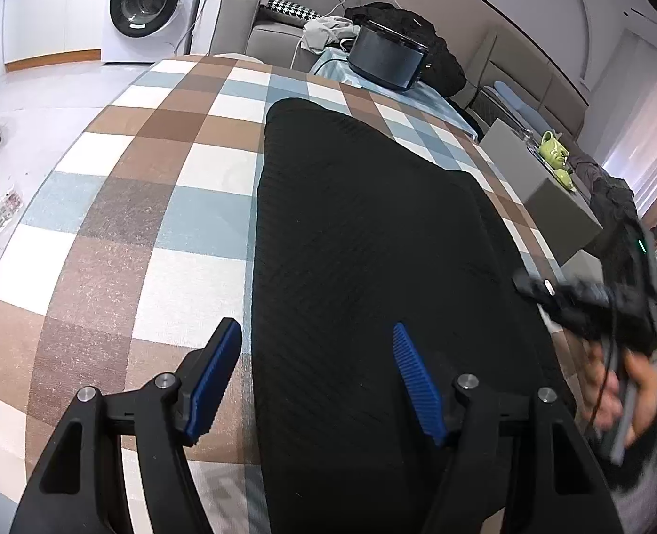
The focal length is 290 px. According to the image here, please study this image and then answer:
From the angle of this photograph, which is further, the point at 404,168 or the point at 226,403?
the point at 404,168

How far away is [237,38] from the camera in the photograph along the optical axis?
1.09m

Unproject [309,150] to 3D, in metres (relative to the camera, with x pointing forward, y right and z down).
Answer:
(0.261, -0.018, -0.111)

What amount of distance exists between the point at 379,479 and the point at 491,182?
20.79 inches

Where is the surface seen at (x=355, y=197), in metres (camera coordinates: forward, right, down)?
(0.244, 0.024, -0.060)

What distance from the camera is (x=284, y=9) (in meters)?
1.13

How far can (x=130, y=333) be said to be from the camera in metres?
0.14

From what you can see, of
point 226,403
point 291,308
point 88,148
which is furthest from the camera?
point 88,148

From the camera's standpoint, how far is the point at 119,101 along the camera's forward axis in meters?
0.25

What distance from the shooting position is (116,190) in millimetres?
191

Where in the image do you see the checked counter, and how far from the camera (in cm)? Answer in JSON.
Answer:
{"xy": [147, 216], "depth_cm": 18.9}

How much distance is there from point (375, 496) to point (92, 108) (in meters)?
1.75

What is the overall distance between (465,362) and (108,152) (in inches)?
14.39

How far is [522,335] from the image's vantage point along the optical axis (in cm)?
21.8

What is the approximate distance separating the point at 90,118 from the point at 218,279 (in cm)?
147.3

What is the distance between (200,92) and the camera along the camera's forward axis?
318 mm

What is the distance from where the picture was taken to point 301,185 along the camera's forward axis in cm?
22.8

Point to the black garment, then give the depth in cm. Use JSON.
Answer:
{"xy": [373, 245], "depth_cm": 22.1}

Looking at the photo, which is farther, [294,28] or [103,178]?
[294,28]
